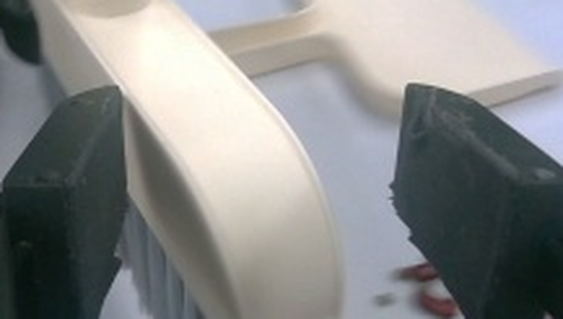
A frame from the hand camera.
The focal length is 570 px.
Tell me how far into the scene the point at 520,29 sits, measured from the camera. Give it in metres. 0.353 m.
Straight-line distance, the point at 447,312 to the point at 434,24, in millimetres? 193 mm.
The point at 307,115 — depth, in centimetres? 31.1 cm.
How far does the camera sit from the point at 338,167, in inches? 11.2 in.
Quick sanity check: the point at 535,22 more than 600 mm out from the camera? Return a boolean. False
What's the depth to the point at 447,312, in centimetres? 23.1 cm.
